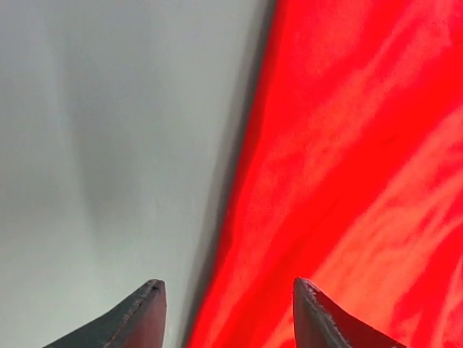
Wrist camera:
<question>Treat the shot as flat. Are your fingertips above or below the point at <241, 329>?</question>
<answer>Above</answer>
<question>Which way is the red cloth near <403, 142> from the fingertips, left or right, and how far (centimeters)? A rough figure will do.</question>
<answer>Right by 10 centimeters</answer>
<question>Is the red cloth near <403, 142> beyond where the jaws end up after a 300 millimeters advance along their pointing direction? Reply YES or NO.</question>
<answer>NO</answer>
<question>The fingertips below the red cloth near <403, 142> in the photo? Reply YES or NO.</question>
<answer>YES</answer>
